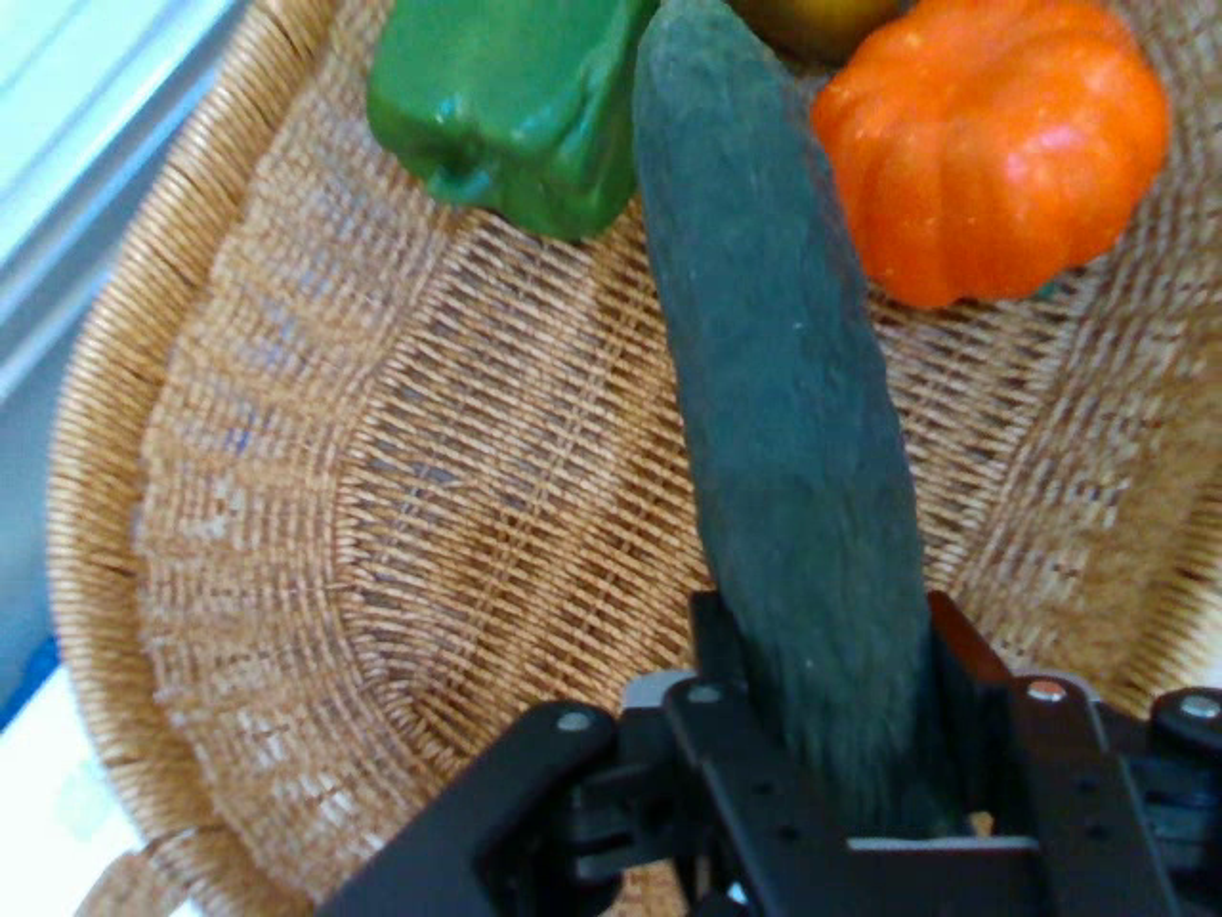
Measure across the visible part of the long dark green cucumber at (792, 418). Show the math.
Real size ≈ 3.0 cm
Edges: (688, 441), (888, 398)
Apparent size = √((888 - 688)² + (441 - 398)²) = 205 px
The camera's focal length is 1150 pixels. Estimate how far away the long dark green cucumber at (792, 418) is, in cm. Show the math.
Distance = focal length × real size / apparent size = 1150 × 3.0 / 205 = 16.8 cm
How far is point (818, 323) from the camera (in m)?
0.17
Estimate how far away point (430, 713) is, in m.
0.33
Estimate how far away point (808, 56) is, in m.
0.33
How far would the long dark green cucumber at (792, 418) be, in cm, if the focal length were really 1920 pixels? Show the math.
Distance = focal length × real size / apparent size = 1920 × 3.0 / 205 = 28.1 cm
